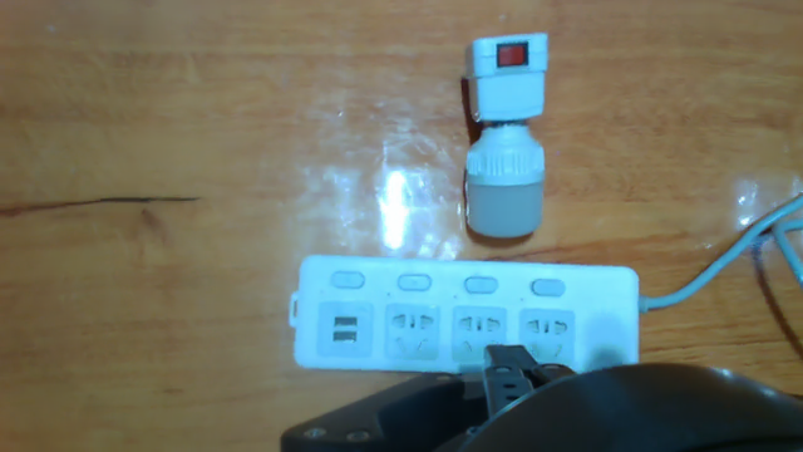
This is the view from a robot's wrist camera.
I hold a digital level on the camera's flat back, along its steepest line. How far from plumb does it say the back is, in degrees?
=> Approximately 84°
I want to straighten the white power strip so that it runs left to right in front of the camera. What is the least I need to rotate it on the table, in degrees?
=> Approximately 2°
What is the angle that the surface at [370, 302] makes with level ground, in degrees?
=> Approximately 1°
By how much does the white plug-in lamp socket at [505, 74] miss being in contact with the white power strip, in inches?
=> Approximately 0.6 inches
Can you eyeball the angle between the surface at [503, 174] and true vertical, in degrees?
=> Approximately 75°
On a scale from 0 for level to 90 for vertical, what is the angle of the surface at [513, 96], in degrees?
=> Approximately 29°
